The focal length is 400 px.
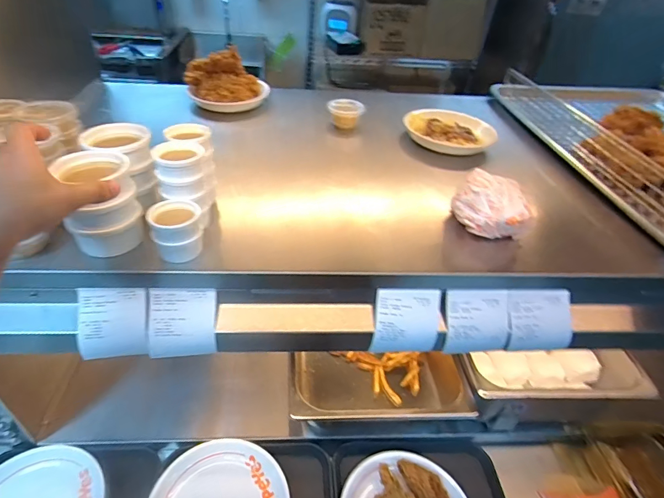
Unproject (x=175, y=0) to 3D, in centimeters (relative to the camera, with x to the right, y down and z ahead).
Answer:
(-83.7, -132.1, 209.2)

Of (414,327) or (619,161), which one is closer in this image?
(414,327)

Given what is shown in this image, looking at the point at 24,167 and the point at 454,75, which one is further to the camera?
the point at 454,75

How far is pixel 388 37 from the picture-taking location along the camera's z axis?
194.3cm

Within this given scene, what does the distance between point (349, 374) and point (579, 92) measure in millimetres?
826

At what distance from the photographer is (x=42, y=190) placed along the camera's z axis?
0.315m

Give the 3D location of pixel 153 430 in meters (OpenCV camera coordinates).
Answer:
(-0.335, 0.340, 0.733)

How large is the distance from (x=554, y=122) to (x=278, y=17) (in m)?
1.849

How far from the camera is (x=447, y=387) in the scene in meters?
0.811

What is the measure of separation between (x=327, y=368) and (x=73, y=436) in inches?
19.04

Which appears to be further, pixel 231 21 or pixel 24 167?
pixel 231 21

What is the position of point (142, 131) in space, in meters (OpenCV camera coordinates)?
(-0.250, -0.155, 0.516)

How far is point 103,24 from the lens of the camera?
1.916 metres

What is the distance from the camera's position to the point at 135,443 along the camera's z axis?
0.711 m

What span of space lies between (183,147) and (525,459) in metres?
0.828

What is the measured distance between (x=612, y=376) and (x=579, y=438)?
13.2 cm

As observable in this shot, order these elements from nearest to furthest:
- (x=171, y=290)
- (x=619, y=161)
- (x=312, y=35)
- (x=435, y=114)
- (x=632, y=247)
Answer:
(x=171, y=290), (x=632, y=247), (x=619, y=161), (x=435, y=114), (x=312, y=35)

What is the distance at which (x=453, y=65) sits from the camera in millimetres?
2049

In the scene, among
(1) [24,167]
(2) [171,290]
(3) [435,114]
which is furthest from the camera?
(3) [435,114]

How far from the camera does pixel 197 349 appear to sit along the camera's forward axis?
474 millimetres

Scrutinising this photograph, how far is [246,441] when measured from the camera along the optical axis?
706 millimetres

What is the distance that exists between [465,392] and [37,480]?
74.0cm

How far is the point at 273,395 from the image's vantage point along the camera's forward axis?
32.53 inches
